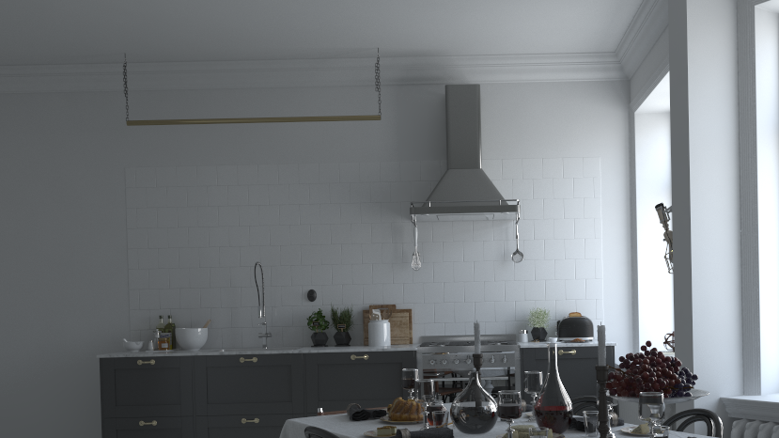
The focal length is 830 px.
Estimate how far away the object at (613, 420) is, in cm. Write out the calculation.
Endpoints: (571, 419), (623, 424)
True size ≈ 21.4 cm
Apparent size = √((623 − 571)² + (424 − 419)²) = 52 px
Depth = focal length × true size ÷ apparent size = 830 × 21.4 ÷ 52 = 341.6 cm
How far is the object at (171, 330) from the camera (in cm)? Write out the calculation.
Endpoints: (169, 314), (171, 349)
True size ≈ 28.1 cm
Apparent size = √((171 − 169)² + (349 − 314)²) = 35 px
Depth = focal length × true size ÷ apparent size = 830 × 28.1 ÷ 35 = 666.4 cm
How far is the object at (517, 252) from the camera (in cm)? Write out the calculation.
Endpoints: (517, 221), (513, 262)
True size ≈ 33.6 cm
Apparent size = √((517 − 513)² + (262 − 221)²) = 41 px
Depth = focal length × true size ÷ apparent size = 830 × 33.6 ÷ 41 = 680.2 cm
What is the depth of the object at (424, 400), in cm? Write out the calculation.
Endpoints: (422, 379), (426, 427)
True size ≈ 19.5 cm
Apparent size = √((426 − 422)² + (427 − 379)²) = 48 px
Depth = focal length × true size ÷ apparent size = 830 × 19.5 ÷ 48 = 337.2 cm
